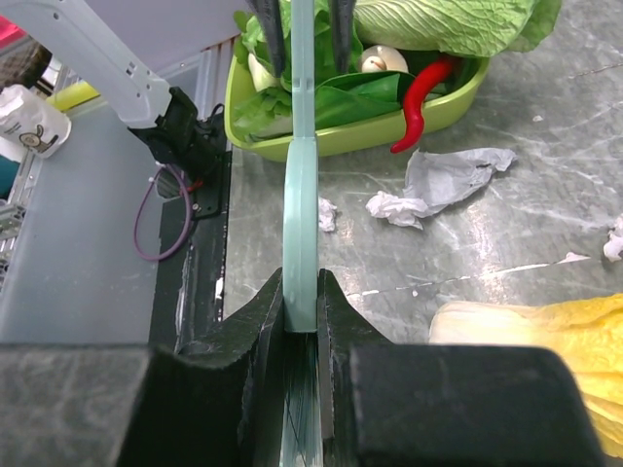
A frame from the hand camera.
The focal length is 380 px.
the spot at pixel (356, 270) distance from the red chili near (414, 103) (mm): 201
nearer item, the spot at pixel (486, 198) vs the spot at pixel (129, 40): spot at pixel (486, 198)
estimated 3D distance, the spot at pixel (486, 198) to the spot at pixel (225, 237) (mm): 356
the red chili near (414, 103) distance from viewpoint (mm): 398
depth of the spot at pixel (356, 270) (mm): 467
